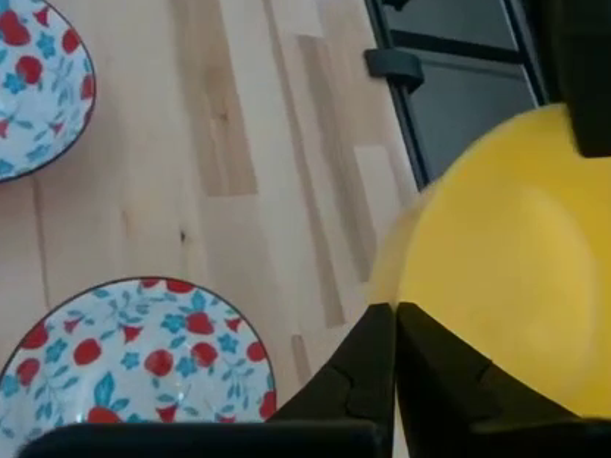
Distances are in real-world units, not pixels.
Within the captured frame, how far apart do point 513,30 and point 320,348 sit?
2.216 metres

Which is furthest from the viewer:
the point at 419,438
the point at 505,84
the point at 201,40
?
the point at 505,84

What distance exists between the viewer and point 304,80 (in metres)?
0.389

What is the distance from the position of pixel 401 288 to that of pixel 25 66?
0.887ft

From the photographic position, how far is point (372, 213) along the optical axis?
37.5cm

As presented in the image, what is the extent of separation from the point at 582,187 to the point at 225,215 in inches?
8.98

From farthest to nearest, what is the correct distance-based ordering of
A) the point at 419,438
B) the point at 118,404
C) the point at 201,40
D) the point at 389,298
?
the point at 201,40 > the point at 118,404 > the point at 389,298 > the point at 419,438

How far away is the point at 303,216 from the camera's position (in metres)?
0.349

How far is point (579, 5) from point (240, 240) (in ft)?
0.841

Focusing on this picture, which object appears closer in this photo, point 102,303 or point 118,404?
point 102,303

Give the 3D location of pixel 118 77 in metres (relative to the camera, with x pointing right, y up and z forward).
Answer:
(-0.121, 0.099, 0.326)

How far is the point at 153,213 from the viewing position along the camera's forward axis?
1.005 feet

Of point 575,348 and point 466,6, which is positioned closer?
point 575,348

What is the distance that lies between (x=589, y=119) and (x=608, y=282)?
0.245ft

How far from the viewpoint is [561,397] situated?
154 mm

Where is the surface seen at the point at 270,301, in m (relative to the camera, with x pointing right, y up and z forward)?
(-0.022, -0.049, 0.319)

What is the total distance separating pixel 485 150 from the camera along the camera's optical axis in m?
0.137

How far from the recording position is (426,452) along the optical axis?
0.075 meters

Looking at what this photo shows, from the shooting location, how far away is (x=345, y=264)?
1.149 ft

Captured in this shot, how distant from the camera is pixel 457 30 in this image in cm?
191.0

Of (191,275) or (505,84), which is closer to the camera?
(191,275)

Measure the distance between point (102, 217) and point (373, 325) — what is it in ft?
0.800

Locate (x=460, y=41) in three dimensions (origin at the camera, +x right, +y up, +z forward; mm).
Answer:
(630, 761, 1899)
